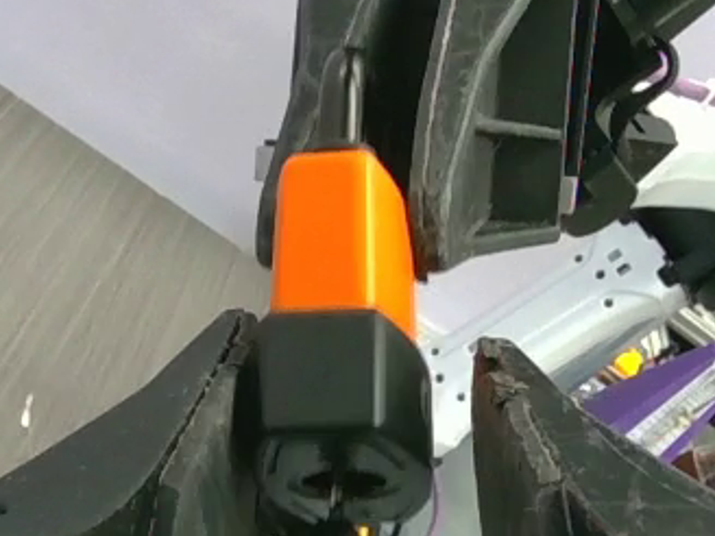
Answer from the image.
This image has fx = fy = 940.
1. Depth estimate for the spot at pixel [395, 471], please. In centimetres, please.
12.2
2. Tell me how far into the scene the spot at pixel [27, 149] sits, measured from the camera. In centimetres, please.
78.7
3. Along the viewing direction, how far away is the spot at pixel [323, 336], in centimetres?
11.9
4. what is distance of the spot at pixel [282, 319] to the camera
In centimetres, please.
12.1
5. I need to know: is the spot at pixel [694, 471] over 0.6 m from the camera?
yes
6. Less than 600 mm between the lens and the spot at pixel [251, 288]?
no
